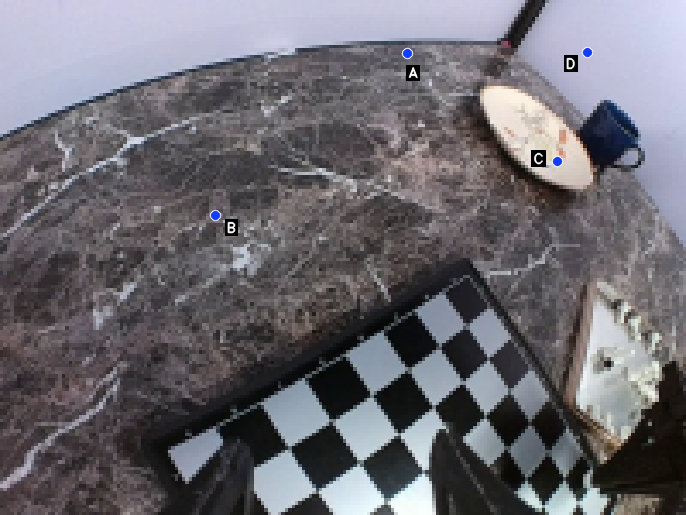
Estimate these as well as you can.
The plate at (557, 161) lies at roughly 0.436 m from the camera.
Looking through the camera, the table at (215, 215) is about 0.280 m away.
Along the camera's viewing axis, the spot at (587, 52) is 0.560 m out.
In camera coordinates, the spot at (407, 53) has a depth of 0.487 m.
